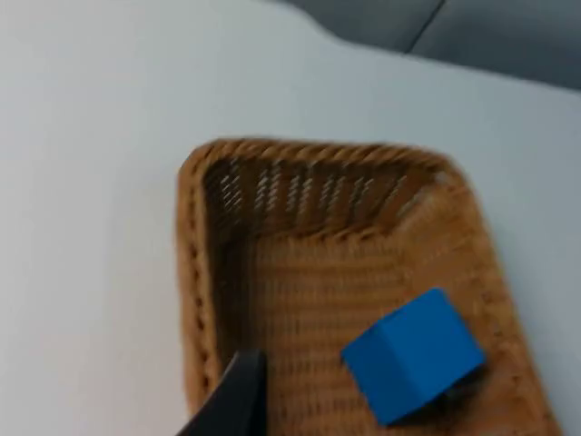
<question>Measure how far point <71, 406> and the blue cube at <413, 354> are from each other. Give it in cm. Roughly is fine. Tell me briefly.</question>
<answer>Point <71, 406> and the blue cube at <413, 354> sit about 19 cm from each other.</answer>
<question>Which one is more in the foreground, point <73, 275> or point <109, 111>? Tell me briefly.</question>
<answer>Of point <109, 111> and point <73, 275>, the one nearer the lens is point <73, 275>.</answer>
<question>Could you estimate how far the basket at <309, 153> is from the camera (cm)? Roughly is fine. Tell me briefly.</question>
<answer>Looking through the camera, the basket at <309, 153> is about 34 cm away.</answer>
